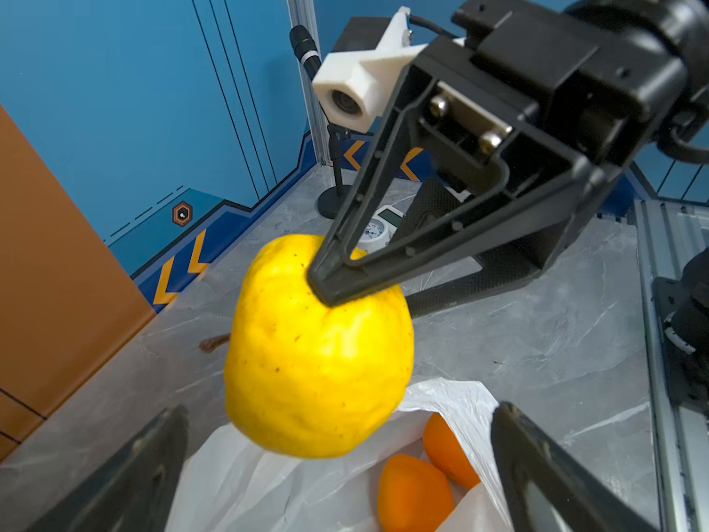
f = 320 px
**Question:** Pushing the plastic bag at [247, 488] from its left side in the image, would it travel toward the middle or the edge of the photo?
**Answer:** The middle.

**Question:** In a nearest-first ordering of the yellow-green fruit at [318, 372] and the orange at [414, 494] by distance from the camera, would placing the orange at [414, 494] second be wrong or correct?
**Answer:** Correct.

